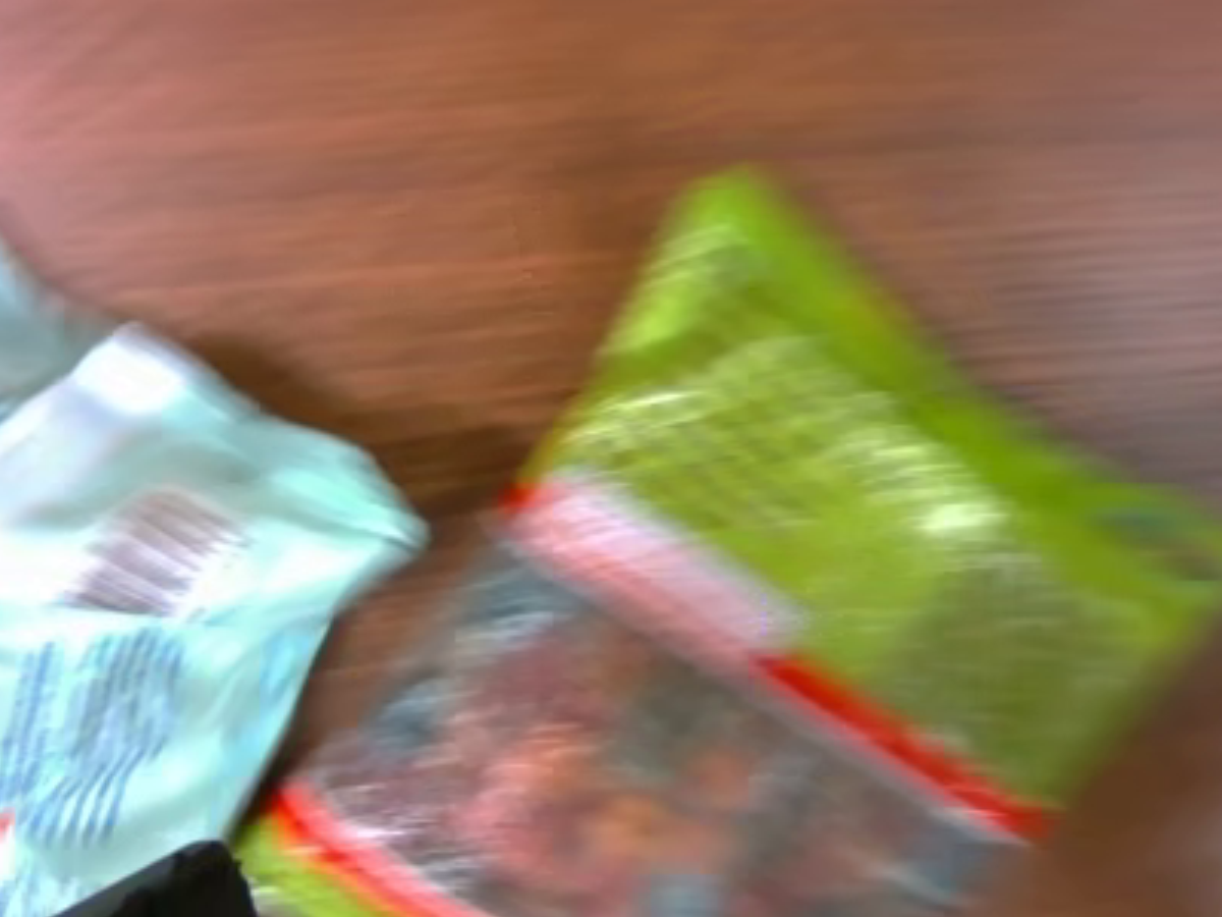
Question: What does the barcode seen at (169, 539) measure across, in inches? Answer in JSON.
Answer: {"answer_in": 0.6}

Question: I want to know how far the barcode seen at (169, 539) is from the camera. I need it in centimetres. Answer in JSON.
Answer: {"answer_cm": 14.5}

